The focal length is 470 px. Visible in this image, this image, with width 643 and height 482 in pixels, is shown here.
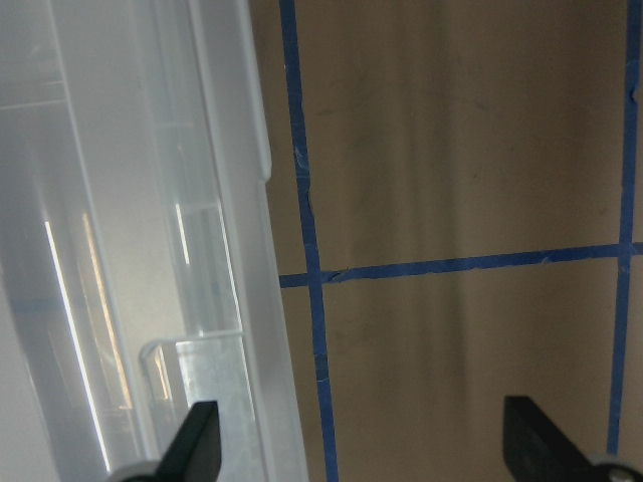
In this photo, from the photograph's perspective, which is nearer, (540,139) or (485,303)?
(540,139)

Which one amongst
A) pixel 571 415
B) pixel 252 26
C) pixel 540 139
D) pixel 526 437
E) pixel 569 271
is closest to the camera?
pixel 526 437

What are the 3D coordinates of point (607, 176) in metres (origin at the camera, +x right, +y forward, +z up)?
(0.209, 0.343, 0.048)

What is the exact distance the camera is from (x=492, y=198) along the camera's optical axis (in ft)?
1.127

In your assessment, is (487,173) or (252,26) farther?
(487,173)

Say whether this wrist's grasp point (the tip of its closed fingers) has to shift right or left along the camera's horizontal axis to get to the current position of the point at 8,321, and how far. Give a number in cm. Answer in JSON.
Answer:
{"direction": "left", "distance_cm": 23.3}

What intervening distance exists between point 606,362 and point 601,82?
0.713 feet

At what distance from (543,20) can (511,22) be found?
0.022m

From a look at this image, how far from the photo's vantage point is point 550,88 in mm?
328

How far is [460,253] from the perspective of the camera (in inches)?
13.85

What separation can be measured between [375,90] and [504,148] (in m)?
0.102

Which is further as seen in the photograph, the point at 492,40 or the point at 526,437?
the point at 492,40

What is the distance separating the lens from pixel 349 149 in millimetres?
332

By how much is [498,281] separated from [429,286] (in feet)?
0.175

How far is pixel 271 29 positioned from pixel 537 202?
22.6 cm

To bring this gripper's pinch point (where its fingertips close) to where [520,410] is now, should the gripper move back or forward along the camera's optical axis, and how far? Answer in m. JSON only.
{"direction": "back", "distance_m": 0.027}

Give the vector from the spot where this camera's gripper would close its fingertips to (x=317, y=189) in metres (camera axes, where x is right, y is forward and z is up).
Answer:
(-0.016, 0.177, 0.095)

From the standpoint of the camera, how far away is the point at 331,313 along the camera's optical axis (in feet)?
1.177

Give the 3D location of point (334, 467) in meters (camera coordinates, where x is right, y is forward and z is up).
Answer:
(0.009, 0.389, -0.189)

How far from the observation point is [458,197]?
34.2cm

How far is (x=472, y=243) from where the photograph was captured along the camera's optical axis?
351 millimetres

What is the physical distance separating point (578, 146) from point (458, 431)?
0.794 ft

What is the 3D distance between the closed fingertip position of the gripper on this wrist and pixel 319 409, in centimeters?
23.0

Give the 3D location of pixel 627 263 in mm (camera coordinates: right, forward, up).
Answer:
(234, 358, -17)

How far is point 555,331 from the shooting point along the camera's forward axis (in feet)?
1.209

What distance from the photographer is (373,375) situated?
37.1 cm

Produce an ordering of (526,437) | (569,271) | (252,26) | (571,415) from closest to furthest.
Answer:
1. (526,437)
2. (252,26)
3. (569,271)
4. (571,415)
